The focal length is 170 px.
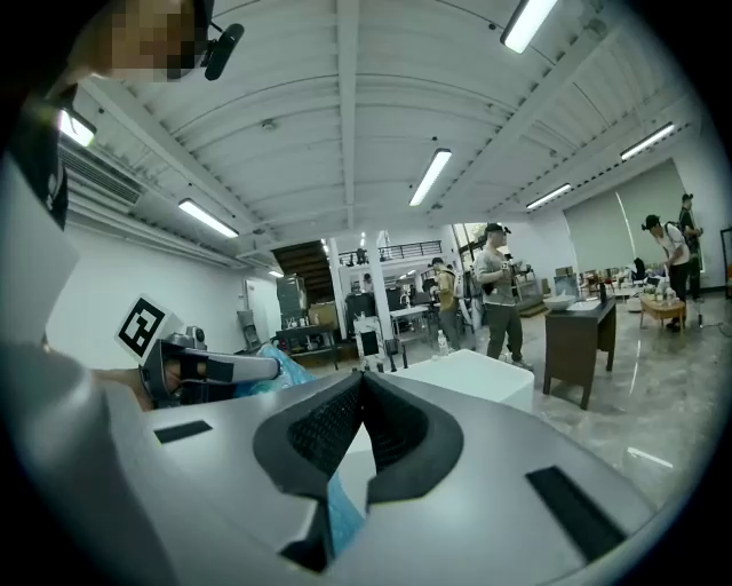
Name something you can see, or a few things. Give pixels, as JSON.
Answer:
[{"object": "mat", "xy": [291, 371]}]

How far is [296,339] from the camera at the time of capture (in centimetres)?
345.9

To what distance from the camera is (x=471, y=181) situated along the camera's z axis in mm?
2329

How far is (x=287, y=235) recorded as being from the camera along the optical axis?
3.616m

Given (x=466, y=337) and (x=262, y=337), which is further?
(x=262, y=337)

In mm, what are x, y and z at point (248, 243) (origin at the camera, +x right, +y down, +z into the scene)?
(-2742, -1106, 3517)

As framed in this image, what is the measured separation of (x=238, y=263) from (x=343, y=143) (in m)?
3.764

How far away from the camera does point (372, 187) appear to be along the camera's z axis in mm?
2576

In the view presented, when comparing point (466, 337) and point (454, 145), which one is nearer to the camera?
point (454, 145)

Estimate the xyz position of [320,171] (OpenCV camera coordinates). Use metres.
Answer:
(-0.611, -1.616, 2.028)

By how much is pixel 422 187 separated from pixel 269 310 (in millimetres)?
6109

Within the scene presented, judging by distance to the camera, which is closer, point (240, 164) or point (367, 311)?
point (240, 164)

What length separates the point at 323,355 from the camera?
11.339ft

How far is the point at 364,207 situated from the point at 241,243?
2.934m

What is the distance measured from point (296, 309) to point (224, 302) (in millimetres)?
1955

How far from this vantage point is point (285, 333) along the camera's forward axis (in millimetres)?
3023

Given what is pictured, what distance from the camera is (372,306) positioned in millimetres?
3812

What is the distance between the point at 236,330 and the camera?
12.555 ft
